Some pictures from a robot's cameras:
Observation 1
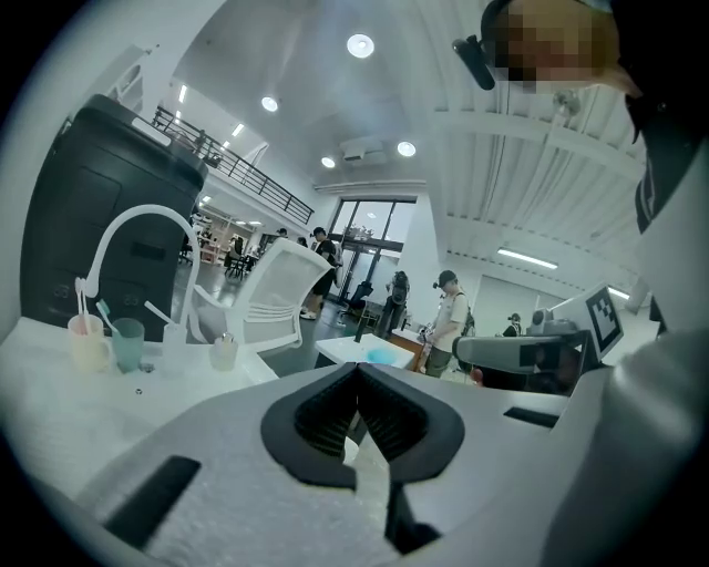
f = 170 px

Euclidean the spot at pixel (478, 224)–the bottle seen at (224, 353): 3.49 metres
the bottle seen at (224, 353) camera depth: 0.36 metres
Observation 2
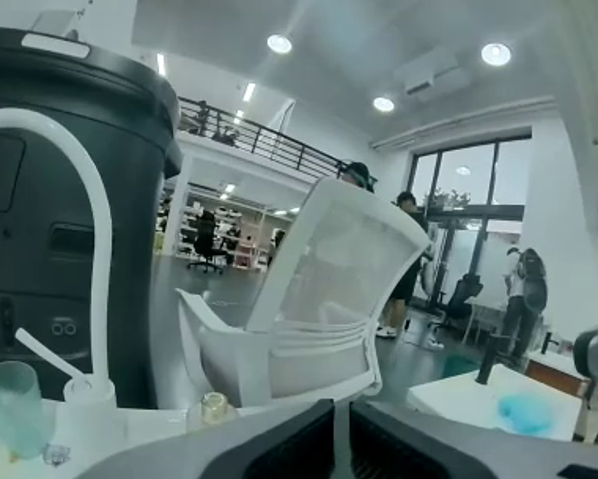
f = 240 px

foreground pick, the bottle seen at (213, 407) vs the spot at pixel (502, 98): the bottle seen at (213, 407)
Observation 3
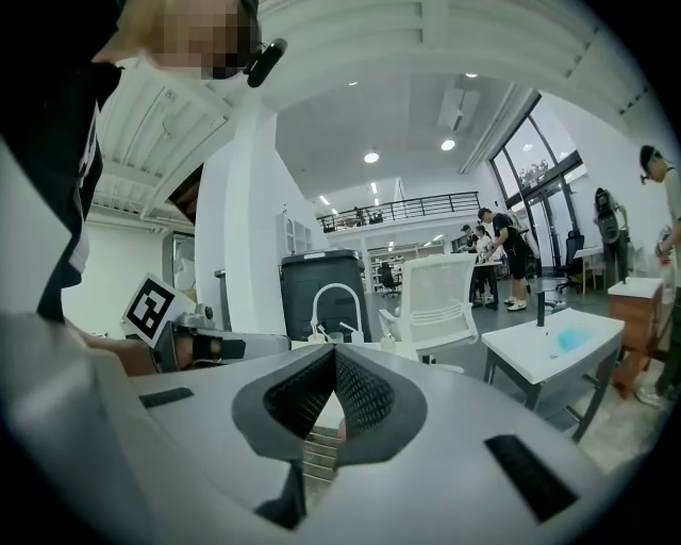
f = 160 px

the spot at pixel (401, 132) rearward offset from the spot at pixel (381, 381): 3.82 metres
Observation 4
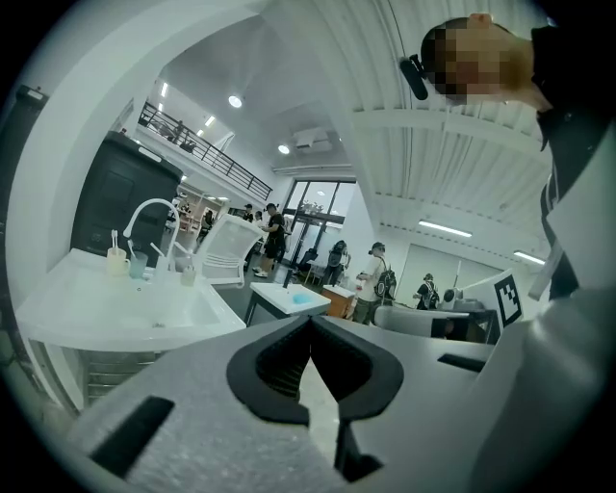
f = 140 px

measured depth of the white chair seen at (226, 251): 0.97 metres
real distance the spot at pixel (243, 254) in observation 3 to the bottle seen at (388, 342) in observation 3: 0.82 metres
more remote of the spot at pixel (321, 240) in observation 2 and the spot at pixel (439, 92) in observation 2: the spot at pixel (439, 92) in observation 2
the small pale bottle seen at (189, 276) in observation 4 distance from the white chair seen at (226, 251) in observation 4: 0.40 metres
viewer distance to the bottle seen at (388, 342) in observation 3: 0.65 metres
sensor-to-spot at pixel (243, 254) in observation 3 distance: 0.75 metres
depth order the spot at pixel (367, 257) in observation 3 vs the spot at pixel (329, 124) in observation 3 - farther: the spot at pixel (367, 257) in observation 3
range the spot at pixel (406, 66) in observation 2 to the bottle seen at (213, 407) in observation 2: 5.88 metres
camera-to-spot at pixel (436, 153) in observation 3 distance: 4.62 metres
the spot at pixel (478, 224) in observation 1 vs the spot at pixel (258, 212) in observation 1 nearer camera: the spot at pixel (478, 224) in observation 1
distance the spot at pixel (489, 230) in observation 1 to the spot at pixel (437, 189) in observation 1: 1.48 metres
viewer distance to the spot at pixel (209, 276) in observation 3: 1.27 metres
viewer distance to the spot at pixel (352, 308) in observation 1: 4.58 metres
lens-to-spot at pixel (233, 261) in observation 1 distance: 4.08 metres
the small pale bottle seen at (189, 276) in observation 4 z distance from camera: 0.58 metres
